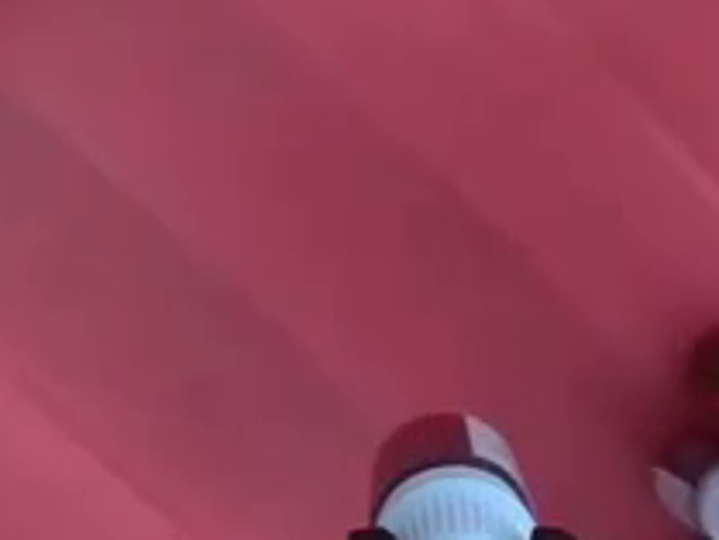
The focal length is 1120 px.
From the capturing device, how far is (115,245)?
0.719 feet

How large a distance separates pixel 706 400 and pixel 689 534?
29 mm

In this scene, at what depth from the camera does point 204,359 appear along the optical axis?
0.222 metres

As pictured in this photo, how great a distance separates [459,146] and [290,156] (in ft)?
0.109

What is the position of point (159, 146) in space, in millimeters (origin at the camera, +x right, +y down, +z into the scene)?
(-38, -23, 219)

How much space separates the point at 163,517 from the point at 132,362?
0.032m

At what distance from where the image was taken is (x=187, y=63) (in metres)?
0.218

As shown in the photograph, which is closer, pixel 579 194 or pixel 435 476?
pixel 435 476

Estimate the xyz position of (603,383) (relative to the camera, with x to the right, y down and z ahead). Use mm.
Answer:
(50, 24, 227)

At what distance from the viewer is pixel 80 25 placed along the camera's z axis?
0.217 m

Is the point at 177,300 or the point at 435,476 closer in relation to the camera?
the point at 435,476

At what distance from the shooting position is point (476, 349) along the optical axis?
22.5 cm

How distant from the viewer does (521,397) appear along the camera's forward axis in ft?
0.743

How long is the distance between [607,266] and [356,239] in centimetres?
5.1

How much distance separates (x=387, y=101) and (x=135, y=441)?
0.274 ft

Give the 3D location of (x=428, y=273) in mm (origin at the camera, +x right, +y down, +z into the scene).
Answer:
(14, 1, 224)

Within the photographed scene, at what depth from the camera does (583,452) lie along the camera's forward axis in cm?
22.8

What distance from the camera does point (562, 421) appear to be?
0.745 ft

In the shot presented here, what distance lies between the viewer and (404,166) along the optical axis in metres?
0.223

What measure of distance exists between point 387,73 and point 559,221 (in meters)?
0.045
